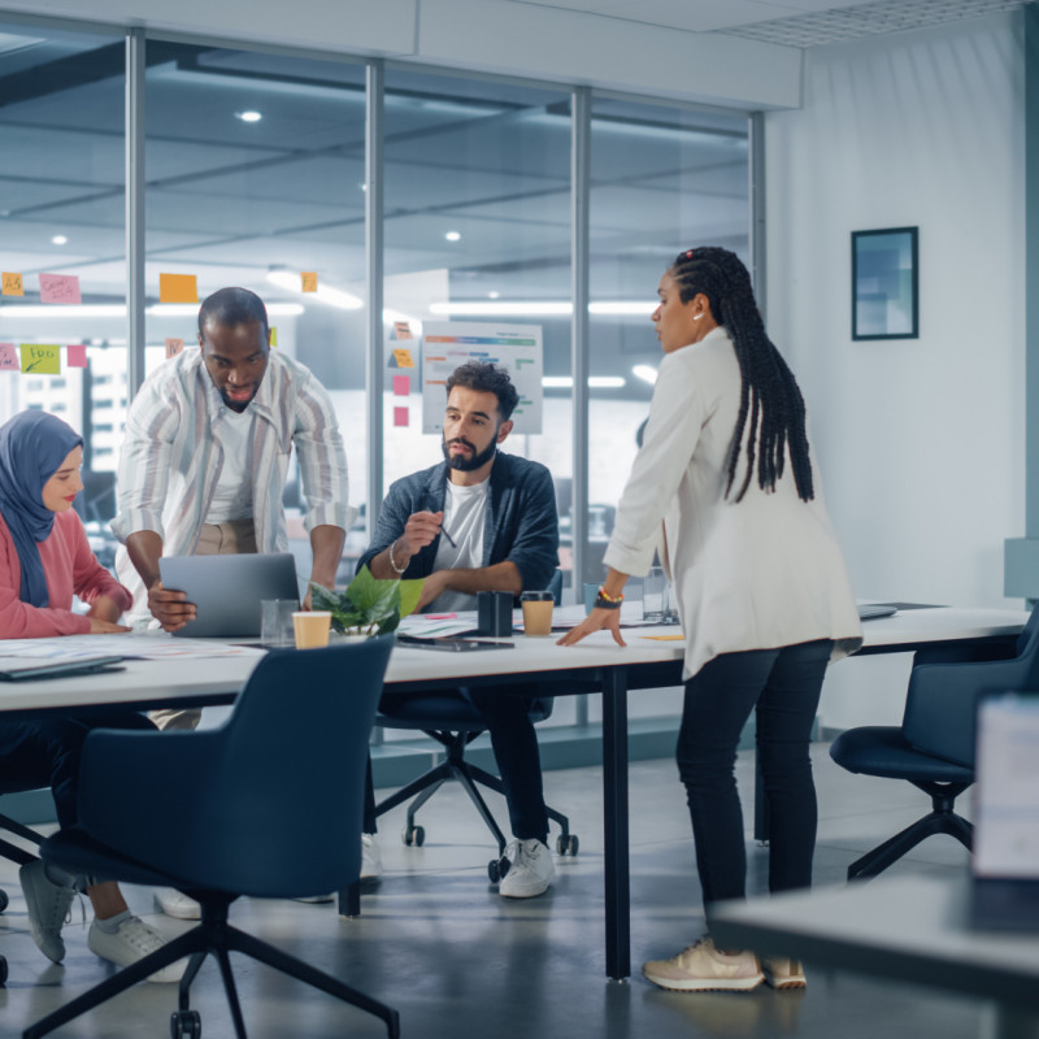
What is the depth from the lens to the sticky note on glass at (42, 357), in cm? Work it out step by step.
Edges: (20, 360), (60, 360)
Actual span across the line of sight ≈ 13.0 cm
Span in the image = 60 - 20 = 40 px
Focal length ≈ 1540 px
Distance = focal length × actual span / span in the image = 1540 × 13.0 / 40 = 500.5 cm
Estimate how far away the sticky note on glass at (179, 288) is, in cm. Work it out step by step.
Edges: (159, 288), (197, 288)
Actual span across the line of sight ≈ 13.0 cm
Span in the image = 197 - 159 = 38 px
Distance = focal length × actual span / span in the image = 1540 × 13.0 / 38 = 526.8 cm
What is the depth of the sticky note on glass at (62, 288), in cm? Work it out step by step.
Edges: (40, 289), (80, 289)
Actual span across the line of sight ≈ 13.0 cm
Span in the image = 80 - 40 = 40 px
Distance = focal length × actual span / span in the image = 1540 × 13.0 / 40 = 500.5 cm
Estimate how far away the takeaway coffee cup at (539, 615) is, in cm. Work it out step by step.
Edges: (537, 590), (537, 635)
Actual span across the line of sight ≈ 10.6 cm
Span in the image = 635 - 590 = 45 px
Distance = focal length × actual span / span in the image = 1540 × 10.6 / 45 = 362.8 cm
